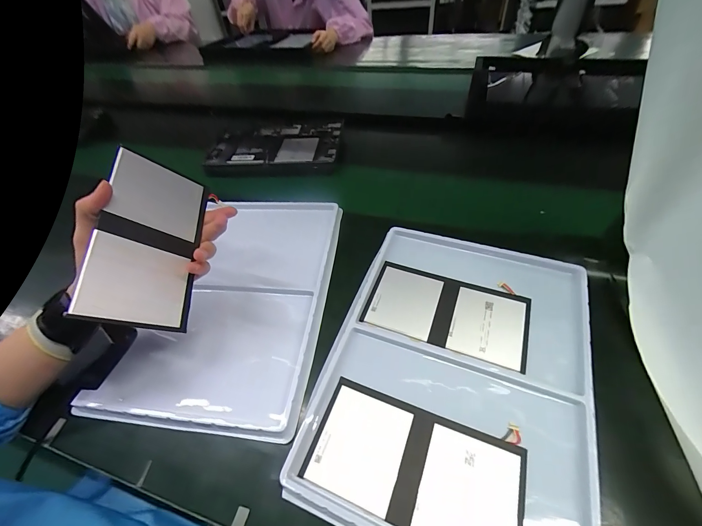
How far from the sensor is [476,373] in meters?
0.308

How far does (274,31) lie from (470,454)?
164.5 centimetres

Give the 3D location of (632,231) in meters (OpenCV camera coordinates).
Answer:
(0.260, -0.029, 0.289)

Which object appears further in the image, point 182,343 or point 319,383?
point 182,343

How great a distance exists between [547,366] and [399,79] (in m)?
0.882

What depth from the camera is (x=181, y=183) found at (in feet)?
1.145

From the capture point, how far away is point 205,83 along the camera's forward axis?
4.295 ft

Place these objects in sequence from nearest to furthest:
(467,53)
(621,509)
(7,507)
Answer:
(7,507) < (621,509) < (467,53)

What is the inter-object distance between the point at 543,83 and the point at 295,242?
2.667ft

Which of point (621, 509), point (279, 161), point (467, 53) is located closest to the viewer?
point (621, 509)

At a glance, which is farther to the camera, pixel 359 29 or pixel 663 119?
pixel 359 29

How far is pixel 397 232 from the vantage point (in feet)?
1.413

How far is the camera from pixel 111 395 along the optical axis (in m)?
0.332

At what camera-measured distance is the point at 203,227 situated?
0.351 metres

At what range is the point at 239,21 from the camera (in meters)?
1.235

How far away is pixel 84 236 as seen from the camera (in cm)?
28.2

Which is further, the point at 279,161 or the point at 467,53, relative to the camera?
the point at 467,53

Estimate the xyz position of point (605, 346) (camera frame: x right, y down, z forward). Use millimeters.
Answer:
(271, 89, 332)

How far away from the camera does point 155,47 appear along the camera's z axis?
1311 mm

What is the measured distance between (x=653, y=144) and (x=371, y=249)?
14.94 inches

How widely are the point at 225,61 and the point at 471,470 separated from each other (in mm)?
1422

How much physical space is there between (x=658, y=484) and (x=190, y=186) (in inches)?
21.37

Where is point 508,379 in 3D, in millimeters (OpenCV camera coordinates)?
(152, 112, 300)
